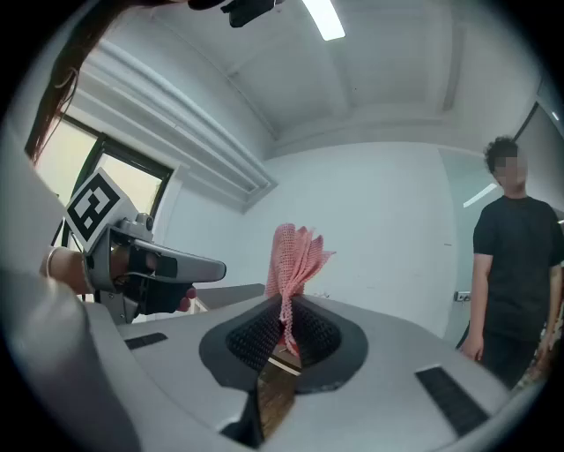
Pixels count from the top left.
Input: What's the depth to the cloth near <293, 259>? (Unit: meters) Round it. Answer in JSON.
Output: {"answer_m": 0.12}
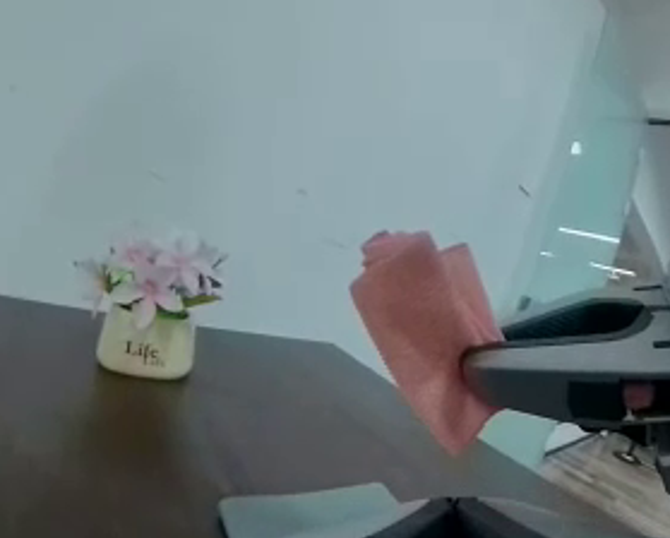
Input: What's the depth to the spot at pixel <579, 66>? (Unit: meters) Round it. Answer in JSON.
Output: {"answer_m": 1.37}
